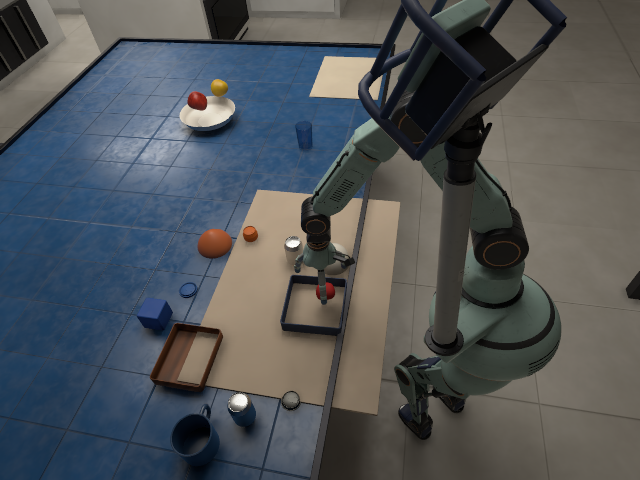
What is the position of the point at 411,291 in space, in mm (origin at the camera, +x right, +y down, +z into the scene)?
(479, 270, 2312)

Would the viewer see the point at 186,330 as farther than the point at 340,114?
No

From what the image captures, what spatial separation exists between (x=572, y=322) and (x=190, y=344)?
1806 millimetres

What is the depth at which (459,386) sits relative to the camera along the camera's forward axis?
49.63 inches

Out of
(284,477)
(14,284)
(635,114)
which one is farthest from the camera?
(635,114)

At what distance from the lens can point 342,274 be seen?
1.44 metres

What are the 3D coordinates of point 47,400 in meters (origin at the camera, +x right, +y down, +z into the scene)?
(-0.757, 0.446, 1.226)

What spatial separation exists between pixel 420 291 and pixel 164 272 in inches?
52.58

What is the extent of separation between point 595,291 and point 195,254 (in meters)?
1.97

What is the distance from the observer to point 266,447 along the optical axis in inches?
43.62

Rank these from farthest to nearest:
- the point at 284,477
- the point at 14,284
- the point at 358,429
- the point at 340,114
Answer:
the point at 340,114 → the point at 358,429 → the point at 14,284 → the point at 284,477

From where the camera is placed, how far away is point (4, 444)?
115.3 centimetres

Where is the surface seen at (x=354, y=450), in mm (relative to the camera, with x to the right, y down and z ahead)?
(142, 864, 1812)

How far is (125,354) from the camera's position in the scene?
130.6cm

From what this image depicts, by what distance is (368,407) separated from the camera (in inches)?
45.29

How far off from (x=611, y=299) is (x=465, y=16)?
7.047 feet

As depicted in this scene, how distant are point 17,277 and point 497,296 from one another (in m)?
1.55

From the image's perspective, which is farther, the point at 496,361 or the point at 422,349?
the point at 422,349

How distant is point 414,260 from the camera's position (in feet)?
8.03

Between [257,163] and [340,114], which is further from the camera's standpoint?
[340,114]

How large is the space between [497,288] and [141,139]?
1.69 m

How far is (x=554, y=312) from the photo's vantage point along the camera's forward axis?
112.9 centimetres

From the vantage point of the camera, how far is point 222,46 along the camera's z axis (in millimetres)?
2633
